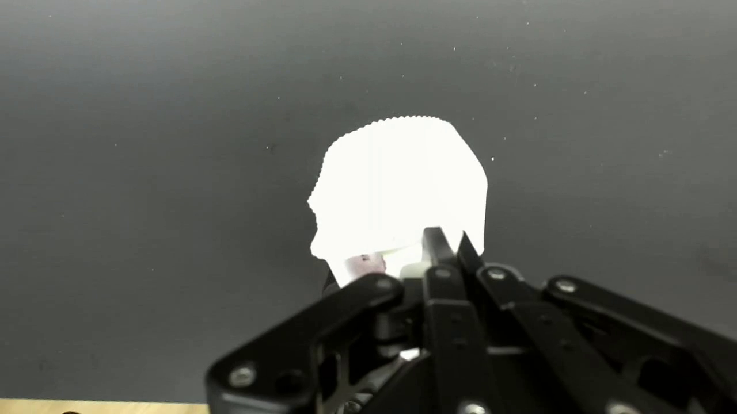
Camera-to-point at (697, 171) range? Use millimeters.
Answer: 432 mm.
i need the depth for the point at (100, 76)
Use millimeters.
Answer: 422 mm.
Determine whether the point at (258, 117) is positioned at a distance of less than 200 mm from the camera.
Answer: No.
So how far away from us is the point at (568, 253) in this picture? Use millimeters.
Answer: 464 mm.
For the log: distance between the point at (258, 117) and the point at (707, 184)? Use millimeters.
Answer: 466 mm.
